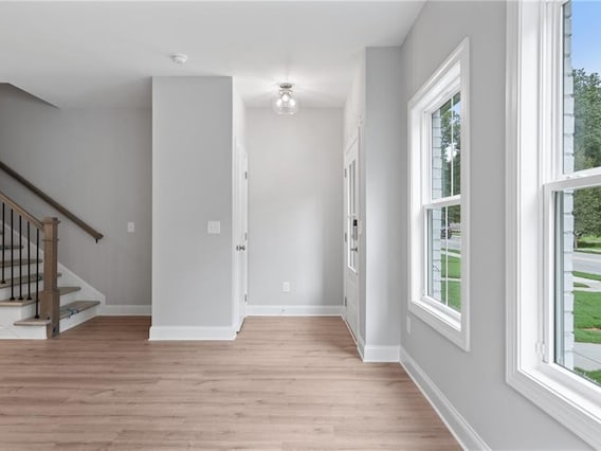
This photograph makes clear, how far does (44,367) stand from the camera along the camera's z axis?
329 cm

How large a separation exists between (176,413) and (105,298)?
10.7 feet

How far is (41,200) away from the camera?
17.2ft

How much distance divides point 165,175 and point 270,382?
2.32 meters

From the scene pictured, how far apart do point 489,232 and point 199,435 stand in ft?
6.00

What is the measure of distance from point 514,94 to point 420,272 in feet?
5.53

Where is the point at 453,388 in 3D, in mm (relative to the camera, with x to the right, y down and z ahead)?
(840, 893, 2255)

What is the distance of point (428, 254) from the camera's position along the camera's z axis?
3.04 m

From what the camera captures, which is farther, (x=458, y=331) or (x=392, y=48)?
(x=392, y=48)

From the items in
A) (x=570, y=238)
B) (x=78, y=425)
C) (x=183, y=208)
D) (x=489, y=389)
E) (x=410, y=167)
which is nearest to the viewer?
(x=570, y=238)

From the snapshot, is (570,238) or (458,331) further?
(458,331)

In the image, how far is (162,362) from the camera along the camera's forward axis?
3.41 meters

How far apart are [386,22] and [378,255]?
1.80m

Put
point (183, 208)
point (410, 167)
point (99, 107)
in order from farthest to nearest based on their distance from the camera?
point (99, 107) → point (183, 208) → point (410, 167)

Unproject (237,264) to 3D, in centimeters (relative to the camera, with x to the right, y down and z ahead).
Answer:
(-68, 42, 439)

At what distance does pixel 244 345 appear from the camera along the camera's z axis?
12.8 ft

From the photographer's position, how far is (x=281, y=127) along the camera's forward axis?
5.25 m

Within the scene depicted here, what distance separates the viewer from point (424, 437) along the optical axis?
2.19 metres

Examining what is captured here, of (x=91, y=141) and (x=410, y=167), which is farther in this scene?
(x=91, y=141)

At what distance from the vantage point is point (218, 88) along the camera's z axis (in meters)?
4.15

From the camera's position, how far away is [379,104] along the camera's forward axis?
346 cm

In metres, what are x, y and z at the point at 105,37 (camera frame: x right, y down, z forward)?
(-1.55, -1.49, 3.23)

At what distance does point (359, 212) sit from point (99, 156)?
354cm
